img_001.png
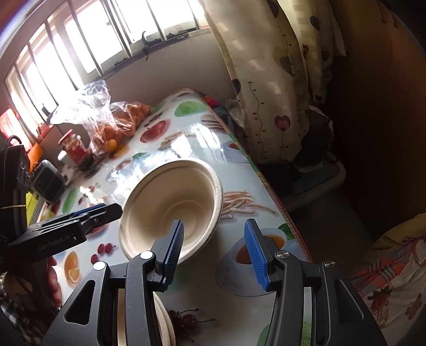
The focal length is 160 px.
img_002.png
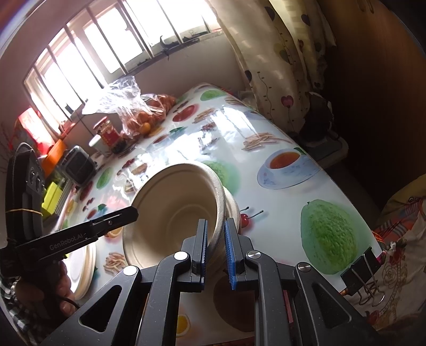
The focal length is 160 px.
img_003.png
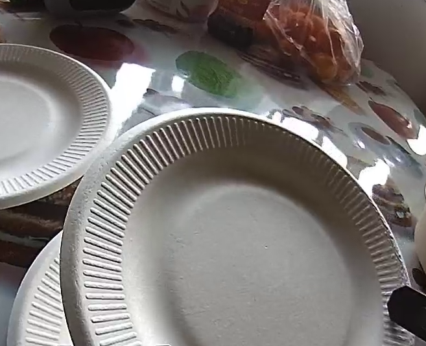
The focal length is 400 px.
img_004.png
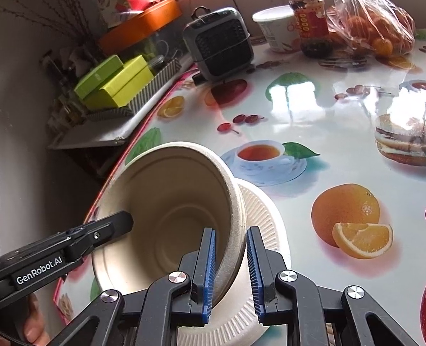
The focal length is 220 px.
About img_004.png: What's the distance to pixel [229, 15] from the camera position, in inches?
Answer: About 12.8 inches
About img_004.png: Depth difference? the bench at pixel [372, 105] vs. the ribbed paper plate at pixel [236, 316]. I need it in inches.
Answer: About 3.6 inches
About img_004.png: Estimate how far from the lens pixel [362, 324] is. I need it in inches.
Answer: About 1.7 inches
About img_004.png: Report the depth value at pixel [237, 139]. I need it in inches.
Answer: About 11.3 inches
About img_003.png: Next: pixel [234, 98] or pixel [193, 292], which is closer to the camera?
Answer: Pixel [193, 292]
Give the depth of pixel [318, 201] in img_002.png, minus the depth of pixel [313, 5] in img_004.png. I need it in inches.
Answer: -3.8 inches
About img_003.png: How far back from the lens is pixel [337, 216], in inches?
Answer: About 8.1 inches
